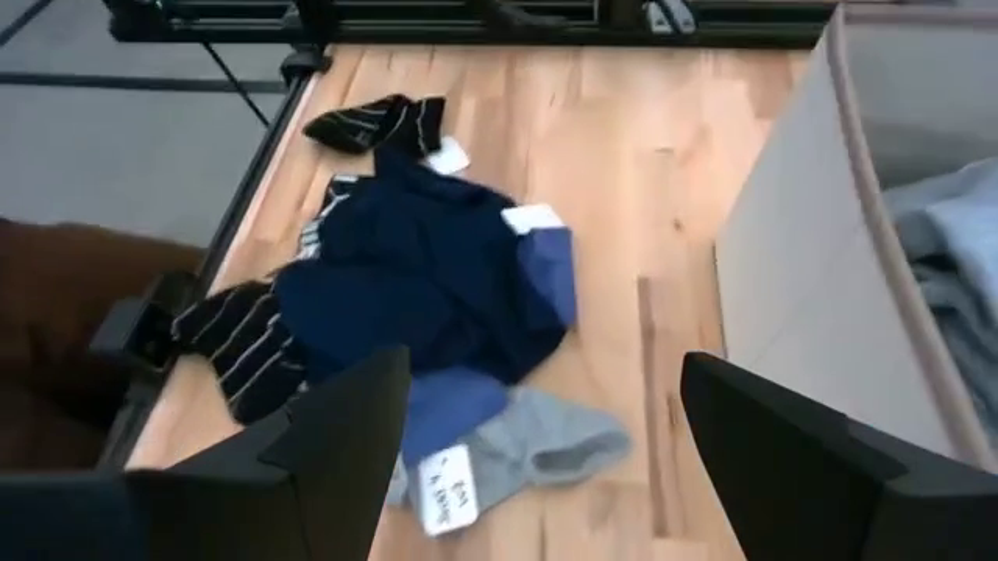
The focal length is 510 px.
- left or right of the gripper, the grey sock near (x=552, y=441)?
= right
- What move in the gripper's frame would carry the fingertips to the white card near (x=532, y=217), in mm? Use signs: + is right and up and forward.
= 17, -48, 345
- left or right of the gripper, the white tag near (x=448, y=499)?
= left
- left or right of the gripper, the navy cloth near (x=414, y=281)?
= left
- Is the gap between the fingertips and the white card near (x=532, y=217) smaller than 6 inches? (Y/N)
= N
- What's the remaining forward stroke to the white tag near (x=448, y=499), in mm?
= 153
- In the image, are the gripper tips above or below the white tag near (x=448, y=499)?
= above
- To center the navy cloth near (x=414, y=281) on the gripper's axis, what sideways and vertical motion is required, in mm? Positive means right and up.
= -77, -77
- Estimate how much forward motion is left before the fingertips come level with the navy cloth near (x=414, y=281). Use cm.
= 26.1
